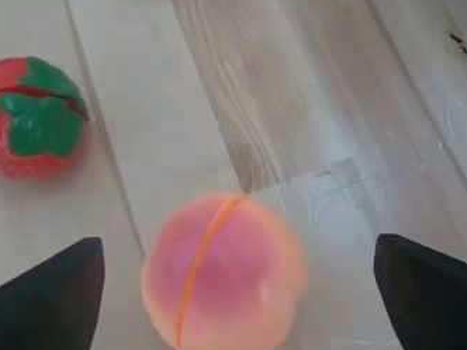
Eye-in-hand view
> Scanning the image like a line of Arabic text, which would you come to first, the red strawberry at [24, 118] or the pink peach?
the pink peach
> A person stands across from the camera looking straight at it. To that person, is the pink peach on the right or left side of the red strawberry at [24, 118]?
left
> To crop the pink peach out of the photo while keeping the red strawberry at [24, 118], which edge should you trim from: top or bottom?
bottom
